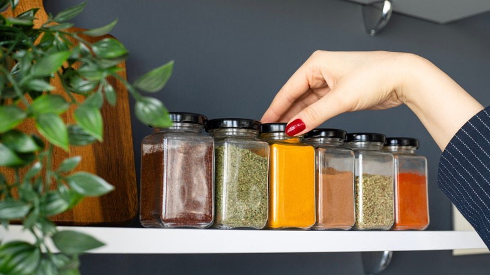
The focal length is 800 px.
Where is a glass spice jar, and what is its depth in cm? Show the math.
Location: (177, 175)
Edges: (172, 226), (183, 112)
Span in the image = sqrt((183 - 172)**2 + (226 - 112)**2) = 115 px
Real span ~ 9.6 cm
Distance = focal length * real span / span in the image = 800 * 9.6 / 115 = 66.8 cm
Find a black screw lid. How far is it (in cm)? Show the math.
Location: (232, 124)
Edges: (206, 124), (260, 124)
Span in the image = 260 - 206 = 54 px
Real span ~ 4.7 cm
Distance = focal length * real span / span in the image = 800 * 4.7 / 54 = 69.6 cm
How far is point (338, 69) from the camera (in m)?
0.739
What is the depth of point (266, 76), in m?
0.889
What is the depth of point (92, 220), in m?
0.681
